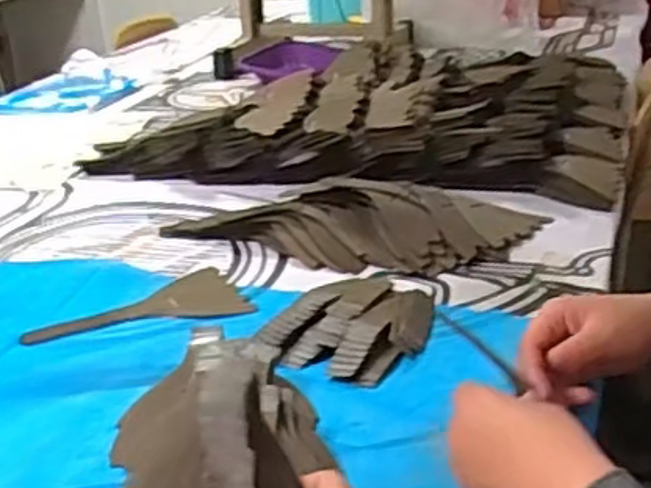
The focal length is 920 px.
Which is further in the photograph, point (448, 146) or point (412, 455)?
point (448, 146)

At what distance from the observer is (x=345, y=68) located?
4.806 feet

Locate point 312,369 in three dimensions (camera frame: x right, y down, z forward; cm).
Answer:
(-1.1, 10.3, 74.6)

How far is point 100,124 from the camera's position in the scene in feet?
4.894

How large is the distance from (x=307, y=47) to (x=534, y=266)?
0.942 metres

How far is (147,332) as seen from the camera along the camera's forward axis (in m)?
0.822

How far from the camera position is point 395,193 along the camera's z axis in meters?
0.969

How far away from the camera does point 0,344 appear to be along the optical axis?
0.834 meters

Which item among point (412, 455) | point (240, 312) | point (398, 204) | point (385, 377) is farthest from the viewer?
point (398, 204)

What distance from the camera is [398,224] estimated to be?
0.940 m

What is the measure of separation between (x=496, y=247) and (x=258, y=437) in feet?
1.630

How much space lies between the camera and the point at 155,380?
29.71 inches

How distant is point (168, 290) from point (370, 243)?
0.692 feet

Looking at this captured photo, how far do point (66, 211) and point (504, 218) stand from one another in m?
0.524

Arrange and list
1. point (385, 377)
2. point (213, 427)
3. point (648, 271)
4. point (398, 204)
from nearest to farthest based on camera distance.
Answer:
point (213, 427) < point (385, 377) < point (398, 204) < point (648, 271)

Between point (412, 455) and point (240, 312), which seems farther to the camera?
point (240, 312)

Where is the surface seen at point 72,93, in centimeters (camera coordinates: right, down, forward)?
(-45.7, -27.1, 167.9)

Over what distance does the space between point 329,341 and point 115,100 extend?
0.993m

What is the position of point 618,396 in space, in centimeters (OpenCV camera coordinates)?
(35.3, 18.5, 111.4)

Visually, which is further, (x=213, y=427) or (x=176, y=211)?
(x=176, y=211)

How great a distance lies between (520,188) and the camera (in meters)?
1.098

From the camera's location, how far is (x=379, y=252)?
944 mm

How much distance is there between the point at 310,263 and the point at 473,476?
1.418 ft
